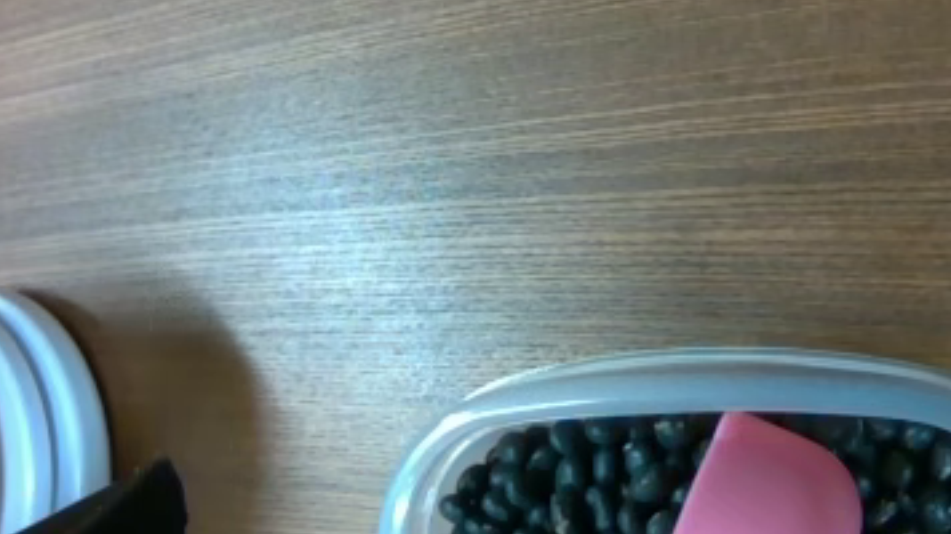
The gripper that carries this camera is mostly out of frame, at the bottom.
left or right from the jaws to the bowl seen at 677,380 = right
the bowl seen at 677,380 approach-axis distance ahead of gripper = 8 centimetres
